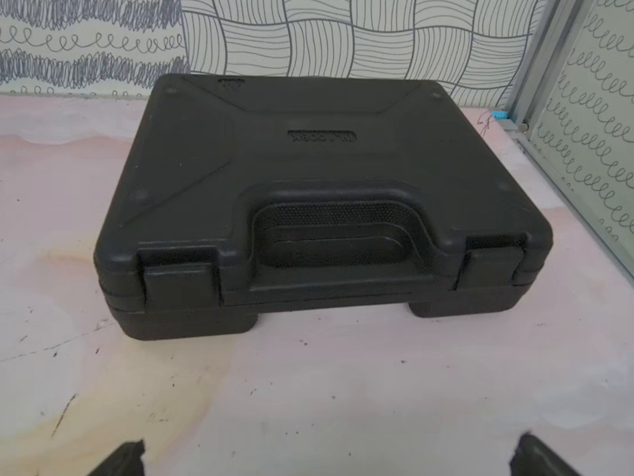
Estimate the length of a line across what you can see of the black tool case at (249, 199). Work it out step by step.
Physical span ≈ 22.4 cm
Edge pixels: (107, 211), (513, 178)
Span in the image = √((513 - 107)² + (211 - 178)²) = 407 px
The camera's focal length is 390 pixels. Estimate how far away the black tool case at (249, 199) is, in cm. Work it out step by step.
Depth = focal length × physical span / span in the image = 390 × 22.4 / 407 = 21.5 cm
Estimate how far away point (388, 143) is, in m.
0.25
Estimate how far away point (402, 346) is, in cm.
22.2
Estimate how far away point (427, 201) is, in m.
0.21
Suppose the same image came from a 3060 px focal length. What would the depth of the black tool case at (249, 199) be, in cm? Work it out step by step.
Depth = focal length × physical span / span in the image = 3060 × 22.4 / 407 = 168.4 cm
